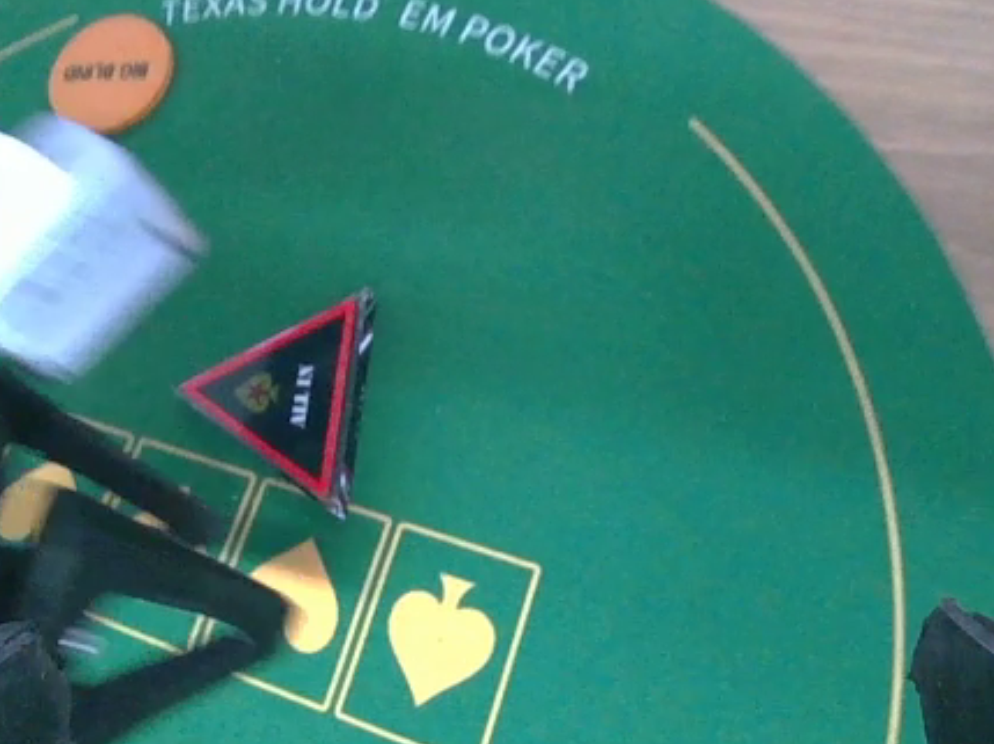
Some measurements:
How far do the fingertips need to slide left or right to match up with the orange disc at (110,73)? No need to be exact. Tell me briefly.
138 millimeters left, roughly.
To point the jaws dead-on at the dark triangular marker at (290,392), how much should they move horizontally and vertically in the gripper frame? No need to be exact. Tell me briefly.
The gripper should go 59 millimeters left and 55 millimeters down.
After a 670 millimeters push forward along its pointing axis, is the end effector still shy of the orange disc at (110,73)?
No
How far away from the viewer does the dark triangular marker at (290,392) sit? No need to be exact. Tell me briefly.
It's about 268 millimeters away.
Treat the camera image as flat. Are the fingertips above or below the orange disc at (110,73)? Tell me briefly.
The fingertips appear below the orange disc at (110,73) in the camera image.
